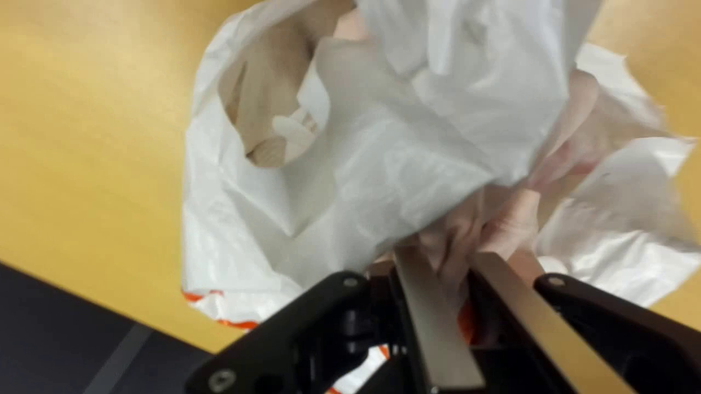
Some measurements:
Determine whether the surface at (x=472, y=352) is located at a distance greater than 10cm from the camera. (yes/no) no
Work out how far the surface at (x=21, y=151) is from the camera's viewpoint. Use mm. Roughly 469mm.
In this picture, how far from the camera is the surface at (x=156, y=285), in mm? The surface at (x=156, y=285) sits about 556mm away.
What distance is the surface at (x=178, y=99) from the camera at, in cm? The surface at (x=178, y=99) sits about 40.0cm away.
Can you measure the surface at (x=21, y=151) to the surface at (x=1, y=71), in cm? About 9.5cm.
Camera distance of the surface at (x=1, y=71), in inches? 16.4in, roughly.
